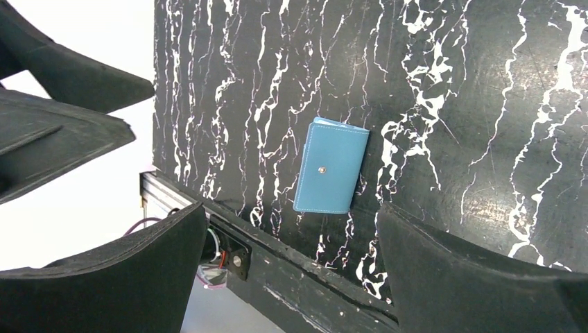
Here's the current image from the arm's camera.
Query: Is the blue card holder at (333, 152) less than 18 inches from the gripper's fingertips?
Result: yep
